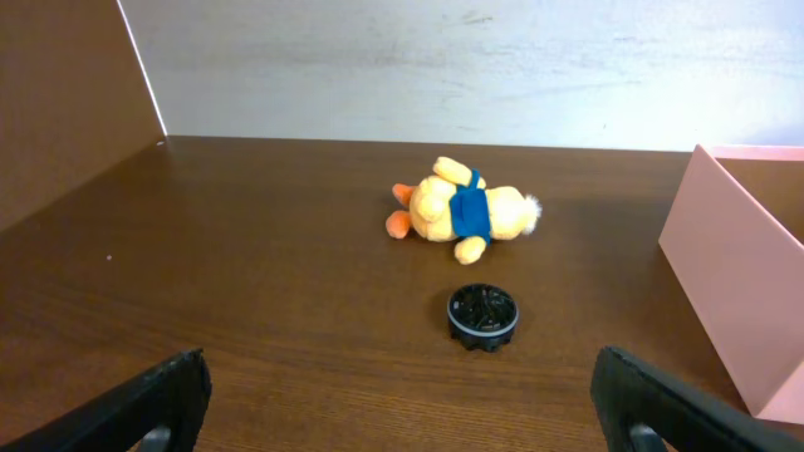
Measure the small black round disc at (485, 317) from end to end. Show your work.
Real span ≈ 5.0 cm
Edges: (449, 317), (518, 317)
Span in the image = 518 - 449 = 69 px
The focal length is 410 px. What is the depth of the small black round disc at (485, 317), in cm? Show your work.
Distance = focal length * real span / span in the image = 410 * 5.0 / 69 = 29.7 cm
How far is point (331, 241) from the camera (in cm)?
41.7
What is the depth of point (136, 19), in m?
0.592
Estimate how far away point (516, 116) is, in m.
0.569
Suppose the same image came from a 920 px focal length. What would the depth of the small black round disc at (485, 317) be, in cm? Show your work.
Distance = focal length * real span / span in the image = 920 * 5.0 / 69 = 66.7 cm
